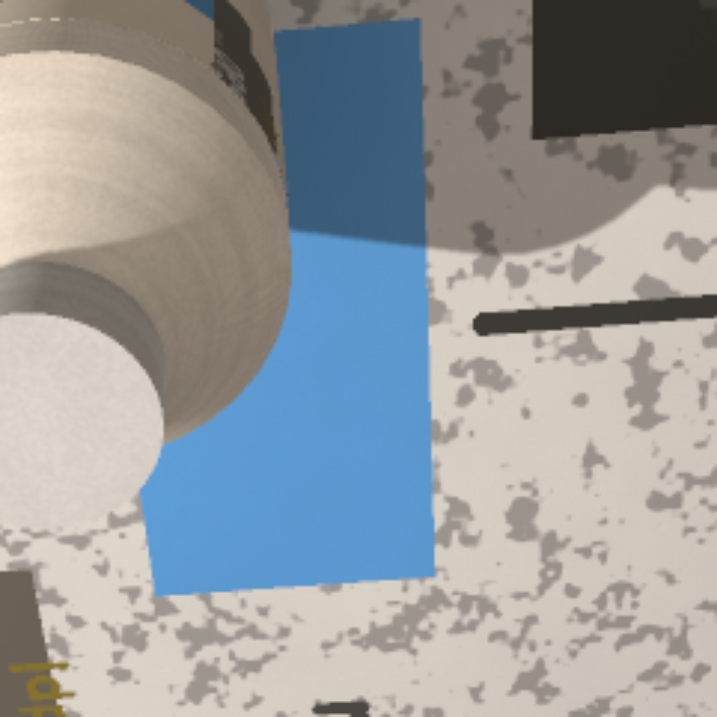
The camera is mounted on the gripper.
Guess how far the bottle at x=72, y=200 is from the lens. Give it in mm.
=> 197
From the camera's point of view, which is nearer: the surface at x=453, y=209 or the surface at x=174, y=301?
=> surface at x=174, y=301
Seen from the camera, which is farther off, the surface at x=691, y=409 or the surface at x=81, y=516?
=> surface at x=691, y=409
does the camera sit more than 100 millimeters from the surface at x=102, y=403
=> yes
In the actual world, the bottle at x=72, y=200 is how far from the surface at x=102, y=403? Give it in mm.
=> 27
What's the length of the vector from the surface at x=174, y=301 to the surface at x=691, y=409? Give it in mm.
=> 175
